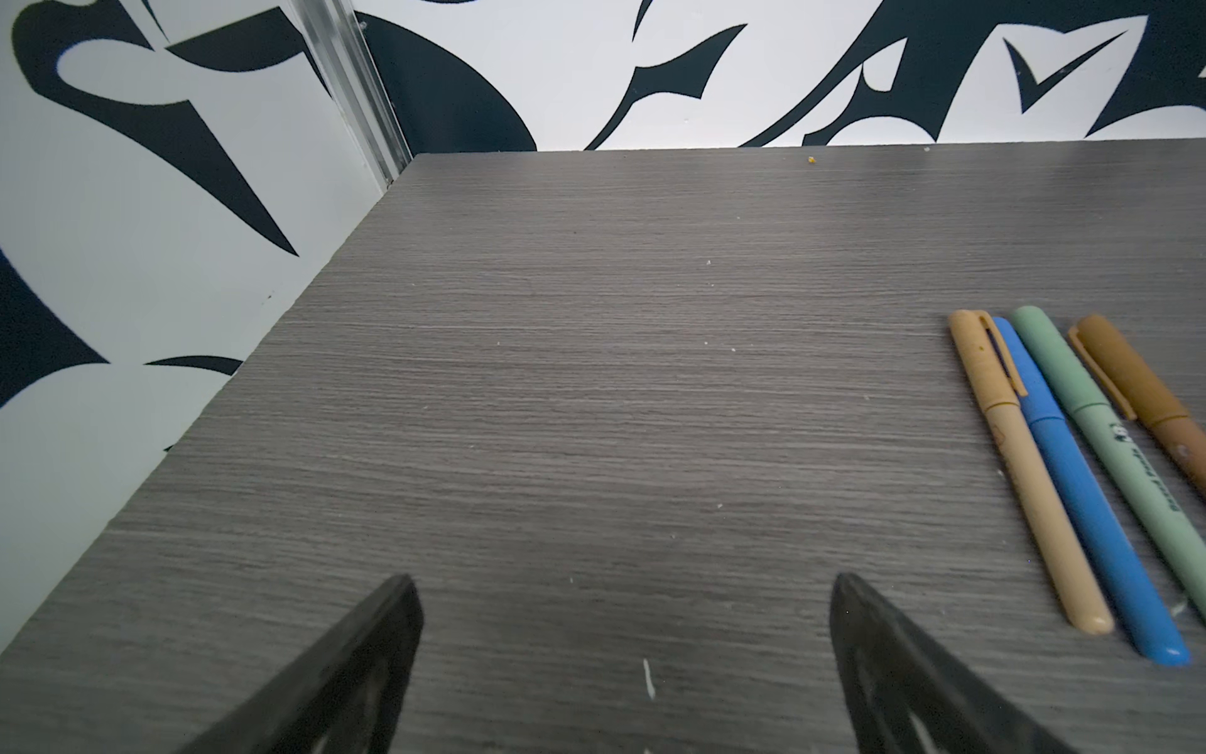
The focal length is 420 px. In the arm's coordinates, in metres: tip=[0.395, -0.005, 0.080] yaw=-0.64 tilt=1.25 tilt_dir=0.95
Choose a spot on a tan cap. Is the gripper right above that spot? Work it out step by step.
Tan cap: pixel (978, 359)
Going straight down, the gripper lands at: (627, 672)
Error right in the image ≈ 0.171 m
Error up in the image ≈ 0.109 m
Image right, in the arm's axes = (cos(yaw), sin(yaw)) = (cos(-0.64), sin(-0.64)) = (0.802, -0.597)
Image up, in the arm's axes = (-sin(yaw), cos(yaw)) = (0.597, 0.802)
Move = error right × image right + error up × image up = 0.171 × (0.802, -0.597) + 0.109 × (0.597, 0.802) = (0.202, -0.015) m
Goal = tip + move = (0.395, -0.005) + (0.202, -0.015) = (0.597, -0.020) m
Distance to move = √(0.202² + (-0.015)²) = 0.203 m
Lined up (within 0.02 m)? 0.203 ≥ 0.02, so no
